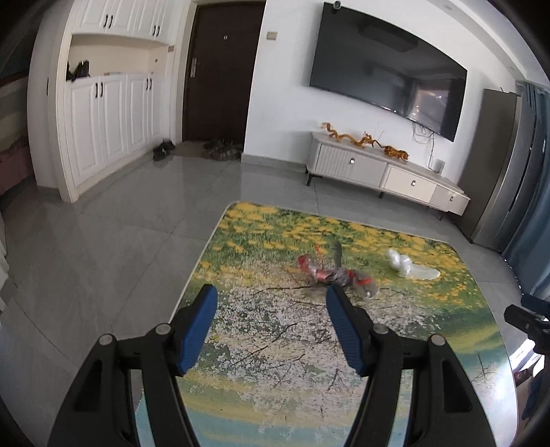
Is pixel (369, 146) in front of the low table at (275, 361), as seen from the camera? Yes or no?
no

whats closer to the camera the wall-mounted television at (388, 69) or the dark door at (217, 72)
the wall-mounted television

Please report the distance between the lens and pixel (97, 162).
1.23 m

I'd like the distance from the camera to pixel (267, 330).
0.22 m

Which would the camera see as farther away: pixel (155, 118) or pixel (308, 86)?
pixel (155, 118)

